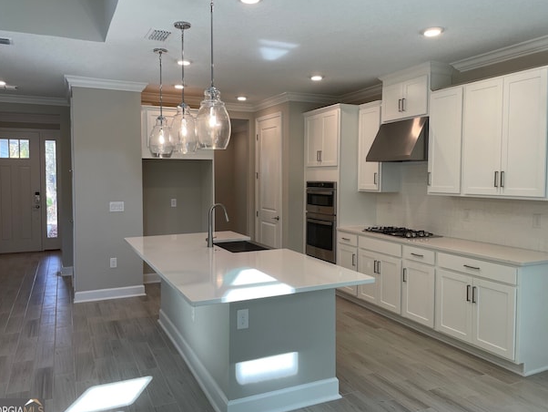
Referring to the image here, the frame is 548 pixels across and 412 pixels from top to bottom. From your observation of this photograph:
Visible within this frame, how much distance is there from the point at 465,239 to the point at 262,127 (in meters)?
3.35

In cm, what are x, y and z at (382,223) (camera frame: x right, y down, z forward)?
(135, 22, 536)

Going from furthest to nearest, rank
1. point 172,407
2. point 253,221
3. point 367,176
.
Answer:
point 253,221 → point 367,176 → point 172,407

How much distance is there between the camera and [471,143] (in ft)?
12.4

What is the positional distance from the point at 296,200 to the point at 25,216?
5694 millimetres

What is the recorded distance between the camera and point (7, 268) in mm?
6925

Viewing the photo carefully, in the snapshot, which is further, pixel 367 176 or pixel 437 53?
pixel 367 176

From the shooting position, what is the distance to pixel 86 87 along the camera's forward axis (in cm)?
501

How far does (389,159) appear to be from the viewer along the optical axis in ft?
14.7

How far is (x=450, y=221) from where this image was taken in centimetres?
442

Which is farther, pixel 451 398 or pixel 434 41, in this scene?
pixel 434 41

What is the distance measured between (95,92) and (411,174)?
380 cm

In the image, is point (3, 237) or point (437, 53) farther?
point (3, 237)

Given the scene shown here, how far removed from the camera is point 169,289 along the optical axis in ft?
13.4

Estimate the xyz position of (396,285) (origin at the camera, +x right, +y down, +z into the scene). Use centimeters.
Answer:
(123, 80, 436)

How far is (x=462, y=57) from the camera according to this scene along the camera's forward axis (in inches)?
158

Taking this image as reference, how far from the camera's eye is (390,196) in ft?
17.1

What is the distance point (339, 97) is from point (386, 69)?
5.07 ft

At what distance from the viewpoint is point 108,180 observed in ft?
17.1

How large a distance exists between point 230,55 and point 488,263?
9.27ft

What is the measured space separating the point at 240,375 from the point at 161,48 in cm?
275

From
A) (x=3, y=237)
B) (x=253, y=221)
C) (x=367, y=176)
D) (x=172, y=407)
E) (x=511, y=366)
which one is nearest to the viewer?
(x=172, y=407)

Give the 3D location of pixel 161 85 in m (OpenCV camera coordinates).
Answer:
(-1.34, -1.44, 5.12)
